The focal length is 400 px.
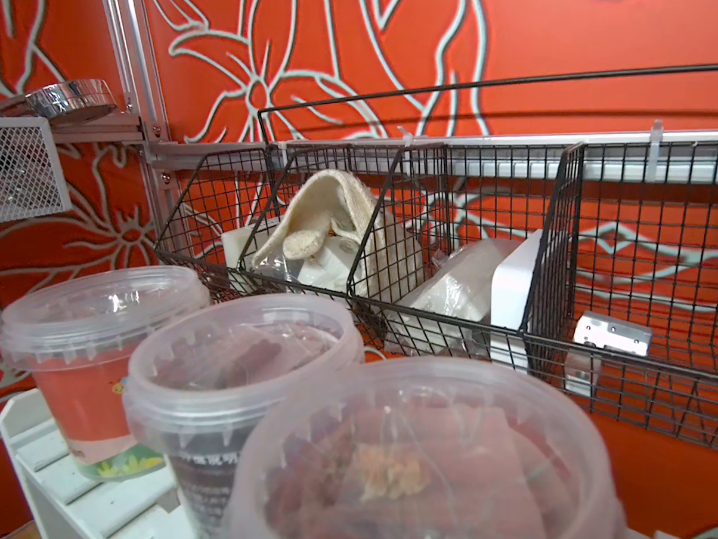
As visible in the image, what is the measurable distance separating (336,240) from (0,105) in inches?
16.37

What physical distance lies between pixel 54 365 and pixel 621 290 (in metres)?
0.35

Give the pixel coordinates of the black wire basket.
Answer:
[670, 299]

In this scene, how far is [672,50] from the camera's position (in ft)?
0.88

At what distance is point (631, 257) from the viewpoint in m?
0.29

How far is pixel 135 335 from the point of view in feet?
0.56

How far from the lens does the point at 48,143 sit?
1.474ft

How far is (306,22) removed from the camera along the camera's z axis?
17.96 inches

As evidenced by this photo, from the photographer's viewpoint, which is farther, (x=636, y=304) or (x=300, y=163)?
(x=300, y=163)

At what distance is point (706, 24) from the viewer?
25.2 cm

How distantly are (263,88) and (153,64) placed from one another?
219 millimetres

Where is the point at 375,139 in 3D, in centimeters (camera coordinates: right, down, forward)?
(2.0, -12.1, 40.8)

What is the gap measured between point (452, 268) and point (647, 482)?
0.27m

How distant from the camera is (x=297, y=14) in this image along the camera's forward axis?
0.46m

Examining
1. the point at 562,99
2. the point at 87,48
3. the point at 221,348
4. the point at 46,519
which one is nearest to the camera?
the point at 221,348

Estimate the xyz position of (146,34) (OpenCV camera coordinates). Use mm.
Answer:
(-287, -305, 623)

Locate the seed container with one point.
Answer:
[422,486]

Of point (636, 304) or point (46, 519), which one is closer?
point (46, 519)

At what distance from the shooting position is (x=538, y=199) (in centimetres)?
34.2
